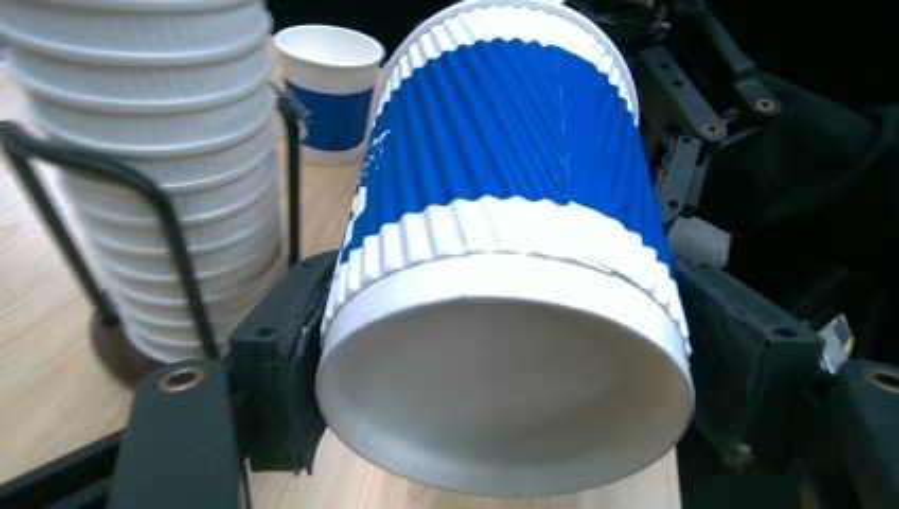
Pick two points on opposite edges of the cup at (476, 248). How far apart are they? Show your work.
Physical span ~ 5.2 cm
Edges: (342, 248), (666, 248)
Span in the image = 666 - 342 = 324 px
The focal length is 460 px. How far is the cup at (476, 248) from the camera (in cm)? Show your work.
Depth = focal length * physical span / span in the image = 460 * 5.2 / 324 = 7.4 cm
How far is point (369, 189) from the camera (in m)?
0.08
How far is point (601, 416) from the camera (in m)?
0.08
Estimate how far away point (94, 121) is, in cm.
13.9
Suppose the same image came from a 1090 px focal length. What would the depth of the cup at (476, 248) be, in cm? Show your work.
Depth = focal length * physical span / span in the image = 1090 * 5.2 / 324 = 17.5 cm
